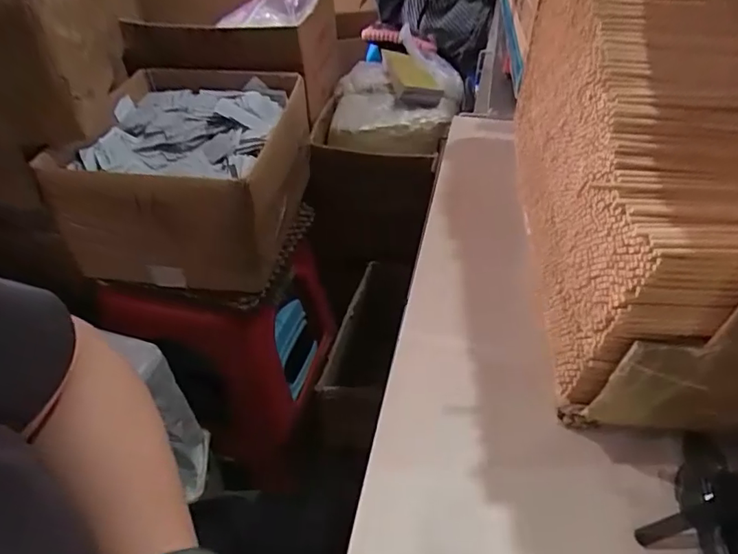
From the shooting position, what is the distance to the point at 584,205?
1.456 feet

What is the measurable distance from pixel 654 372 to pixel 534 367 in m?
0.12

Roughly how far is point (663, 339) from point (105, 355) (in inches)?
14.57

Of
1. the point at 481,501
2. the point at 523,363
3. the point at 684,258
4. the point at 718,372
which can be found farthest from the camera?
the point at 523,363

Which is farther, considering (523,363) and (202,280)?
(202,280)

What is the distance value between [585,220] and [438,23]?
3.473 feet

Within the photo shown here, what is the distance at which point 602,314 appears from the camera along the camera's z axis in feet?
1.27

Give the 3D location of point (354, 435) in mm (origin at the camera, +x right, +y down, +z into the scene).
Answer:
(-24, 259, 892)

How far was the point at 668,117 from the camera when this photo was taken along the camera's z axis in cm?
41.2

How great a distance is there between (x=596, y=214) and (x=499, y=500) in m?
0.24

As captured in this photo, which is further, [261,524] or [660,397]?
[261,524]

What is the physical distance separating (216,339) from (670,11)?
2.378ft

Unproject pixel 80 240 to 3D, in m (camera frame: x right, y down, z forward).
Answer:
(-0.402, -0.051, 0.757)

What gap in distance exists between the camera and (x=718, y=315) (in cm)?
35.2

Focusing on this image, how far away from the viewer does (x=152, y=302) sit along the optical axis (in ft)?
2.80

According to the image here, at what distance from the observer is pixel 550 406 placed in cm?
47.1

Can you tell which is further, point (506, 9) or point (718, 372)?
point (506, 9)

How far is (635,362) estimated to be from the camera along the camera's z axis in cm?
37.3

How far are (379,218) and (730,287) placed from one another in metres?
0.77

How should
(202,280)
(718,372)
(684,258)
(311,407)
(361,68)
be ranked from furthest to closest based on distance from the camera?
1. (361,68)
2. (311,407)
3. (202,280)
4. (718,372)
5. (684,258)

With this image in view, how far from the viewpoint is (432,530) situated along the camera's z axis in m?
0.42

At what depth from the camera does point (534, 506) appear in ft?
1.41

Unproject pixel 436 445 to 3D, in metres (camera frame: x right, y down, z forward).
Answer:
(0.058, 0.144, 0.466)
